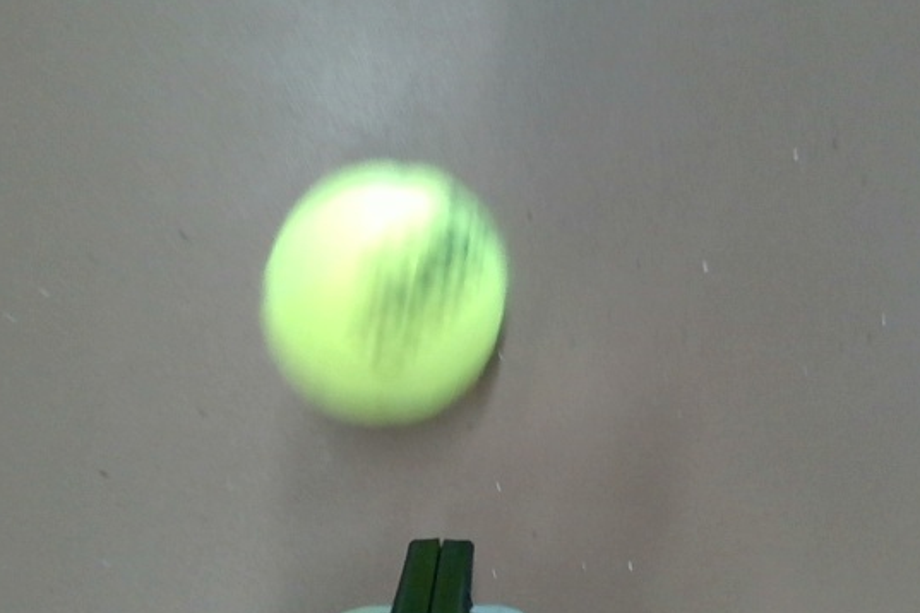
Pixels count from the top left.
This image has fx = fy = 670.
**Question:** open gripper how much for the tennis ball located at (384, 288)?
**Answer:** 8.0 centimetres

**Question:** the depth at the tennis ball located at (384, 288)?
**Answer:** 20.2 centimetres

